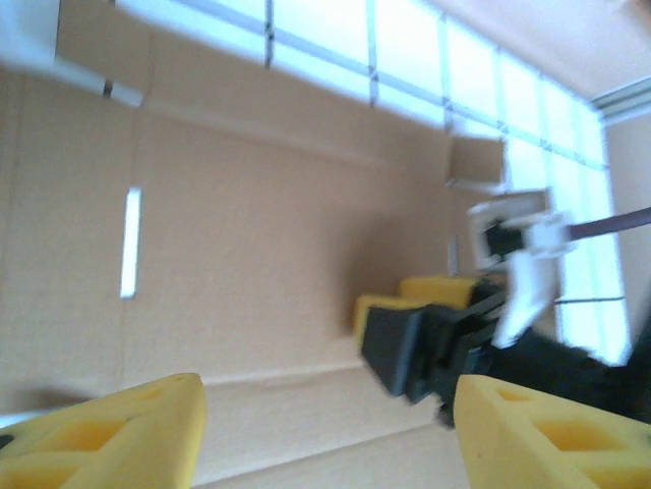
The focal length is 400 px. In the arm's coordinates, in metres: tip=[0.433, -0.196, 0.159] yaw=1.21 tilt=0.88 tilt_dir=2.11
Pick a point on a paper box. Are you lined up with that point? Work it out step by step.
Paper box: pixel (253, 234)
Going straight down, the gripper lands at: (154, 352)
Error right in the image: about 0.055 m
Error up in the image: about 0.071 m
Image right, in the arm's axes = (cos(yaw), sin(yaw)) = (cos(1.21), sin(1.21)) = (0.353, 0.936)
Image up, in the arm's axes = (-sin(yaw), cos(yaw)) = (-0.936, 0.353)
Move = error right * image right + error up * image up = 0.055 * (0.353, 0.936) + 0.071 * (-0.936, 0.353) = (-0.047, 0.077) m
New position = tip + move = (0.433, -0.196) + (-0.047, 0.077) = (0.386, -0.119) m
Length of the move = sqrt((-0.047)^2 + 0.077^2) = 0.090 m
Lined up (within 0.02 m)? 0.090 >= 0.02, so no
